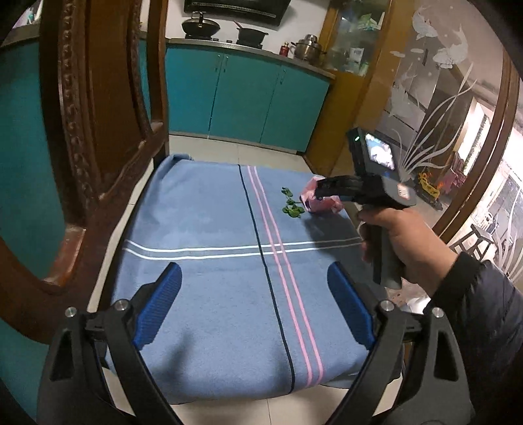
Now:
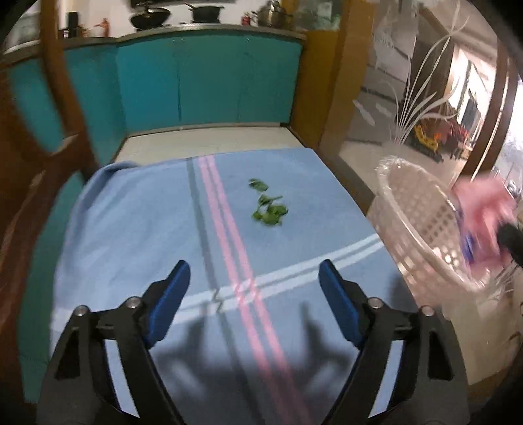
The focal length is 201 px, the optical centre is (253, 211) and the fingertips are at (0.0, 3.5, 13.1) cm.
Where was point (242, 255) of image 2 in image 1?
[275, 230]
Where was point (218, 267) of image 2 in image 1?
[260, 233]
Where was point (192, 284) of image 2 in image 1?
[244, 238]
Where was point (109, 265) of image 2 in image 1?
[180, 220]
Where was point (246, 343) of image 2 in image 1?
[277, 272]
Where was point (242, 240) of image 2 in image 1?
[275, 221]
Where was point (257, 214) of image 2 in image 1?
[285, 209]
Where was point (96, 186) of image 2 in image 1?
[167, 166]
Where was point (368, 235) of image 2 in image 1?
[357, 236]
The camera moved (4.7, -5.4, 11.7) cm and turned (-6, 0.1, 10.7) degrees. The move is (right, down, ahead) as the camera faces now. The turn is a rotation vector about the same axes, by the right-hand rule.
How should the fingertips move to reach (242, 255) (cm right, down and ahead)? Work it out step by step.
In image 1: (275, 230)
Lens distortion: small
Without the rotation = (275, 230) rotated by (6, -0.1, -10.7) degrees = (276, 205)
Disparity in y = 205 - 255 = -50 px
Pixels from centre = 205 - 211 = -6 px
Depth = (focal length * move down - pixels from centre * move ahead) / disparity = (201 * (-5.4) - (-6) * 11.7) / (-50) = (-1085.4 - (-70.2)) / (-50) = -1015.2 / (-50) = 20.3 cm
Right of the camera: about -1.2 cm
Down from the camera: about 4.6 cm
From the fingertips = (right, down, depth) - fingertips = (-1.2, 4.6, 20.3) - (0.0, 3.5, 13.1) = (-1.2, 1.1, 7.2) cm
Between the fingers? no
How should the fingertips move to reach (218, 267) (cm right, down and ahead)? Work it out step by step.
In image 1: (260, 233)
Lens distortion: small
Without the rotation = (260, 233) rotated by (6, -0.1, -10.7) degrees = (262, 210)
Disparity in y = 210 - 267 = -57 px
Pixels from centre = 210 - 211 = -1 px
Depth = (focal length * move down - pixels from centre * move ahead) / disparity = (201 * (-5.4) - (-1) * 11.7) / (-57) = (-1085.4 - (-11.7)) / (-57) = -1073.7 / (-57) = 18.8 cm
Right of the camera: about -3.4 cm
Down from the camera: about 5.5 cm
From the fingertips = (right, down, depth) - fingertips = (-3.4, 5.5, 18.8) - (0.0, 3.5, 13.1) = (-3.4, 2.0, 5.7) cm
Between the fingers? no
